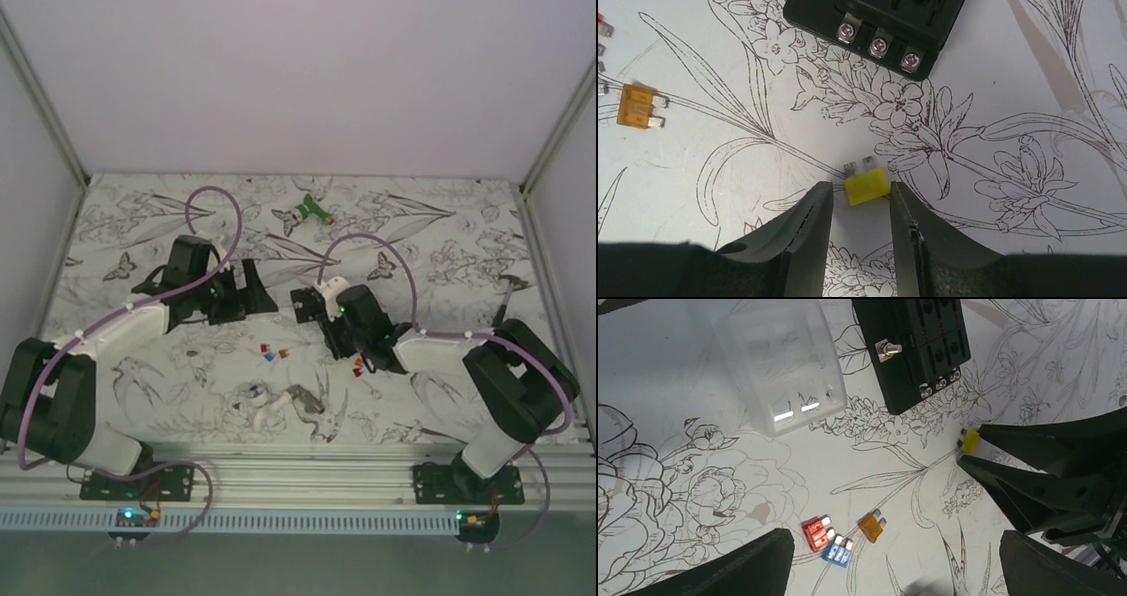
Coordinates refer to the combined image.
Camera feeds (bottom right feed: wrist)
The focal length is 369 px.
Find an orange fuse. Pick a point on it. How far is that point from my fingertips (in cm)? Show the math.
Where the fingertips would meet: pixel (882, 536), depth ≈ 15.0 cm
Orange fuse: pixel (871, 526), depth ≈ 25.8 cm
Ahead = object depth - fingertip depth = 25.8 - 15.0 = 10.8 cm
Right of the fingertips ≈ -1.3 cm
Down from the fingertips ≈ 0.6 cm
Total distance = sqrt(ahead^2 + right^2 + down^2) = sqrt(10.8^2 + (-1.3)^2 + 0.6^2) = 10.9 cm
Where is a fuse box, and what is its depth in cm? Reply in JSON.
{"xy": [912, 336], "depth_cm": 22.4}
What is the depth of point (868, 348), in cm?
22.7
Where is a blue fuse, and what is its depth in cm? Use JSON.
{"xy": [836, 550], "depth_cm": 24.5}
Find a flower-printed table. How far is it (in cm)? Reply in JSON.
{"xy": [673, 481], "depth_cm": 17.8}
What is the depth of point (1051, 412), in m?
0.379
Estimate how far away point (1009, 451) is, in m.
0.304
